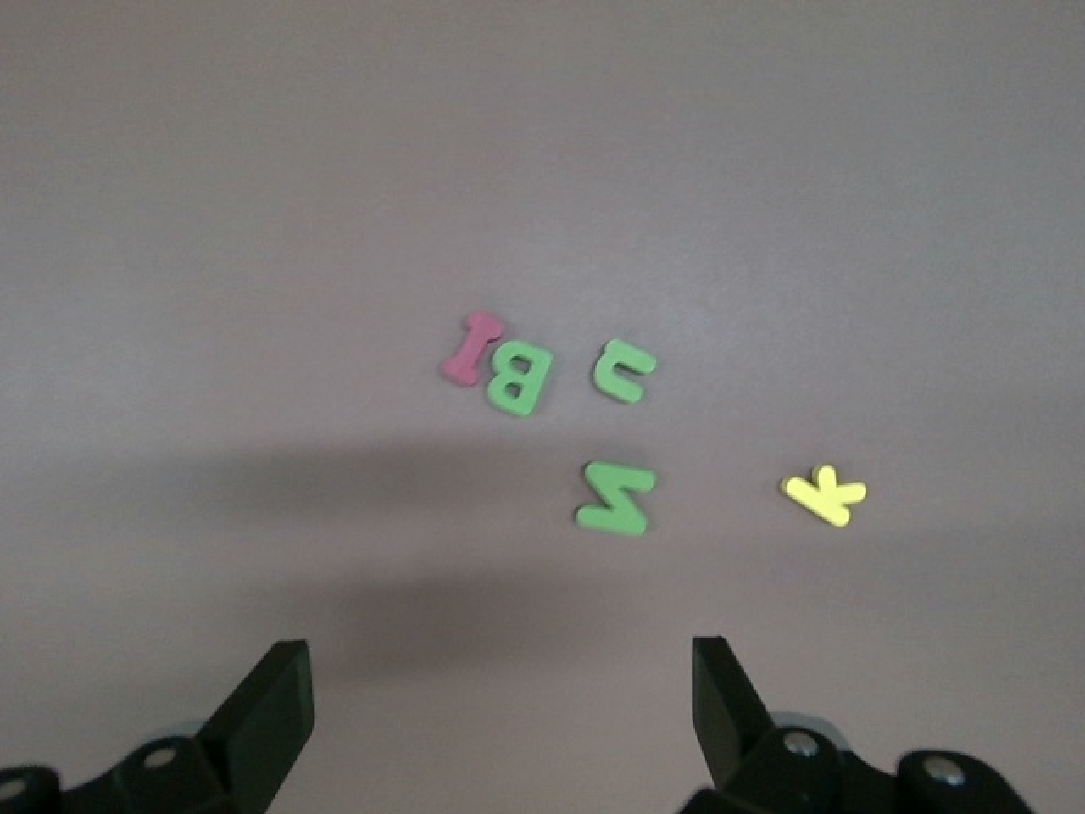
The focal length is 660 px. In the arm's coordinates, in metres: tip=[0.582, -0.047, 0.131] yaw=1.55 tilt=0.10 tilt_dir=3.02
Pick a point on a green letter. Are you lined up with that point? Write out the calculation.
Green letter: at (514, 389)
Spot straight below the gripper: (516, 535)
Offset right in the picture: about 0.001 m
Offset up in the picture: about 0.067 m
Picture right, in the arm's axes = (cos(yaw), sin(yaw)) = (cos(1.55), sin(1.55)) = (0.021, 1.000)
Picture up, in the arm's axes = (-sin(yaw), cos(yaw)) = (-1.000, 0.021)
Move = offset right * picture right + offset up * picture up = 0.001 * (0.021, 1.000) + 0.067 * (-1.000, 0.021) = (-0.067, 0.002) m
Goal = tip + move = (0.582, -0.047) + (-0.067, 0.002) = (0.515, -0.045) m
Distance to move = sqrt((-0.067)^2 + 0.002^2) = 0.067 m
Lined up (within 0.02 m)? 0.067 >= 0.02, so no
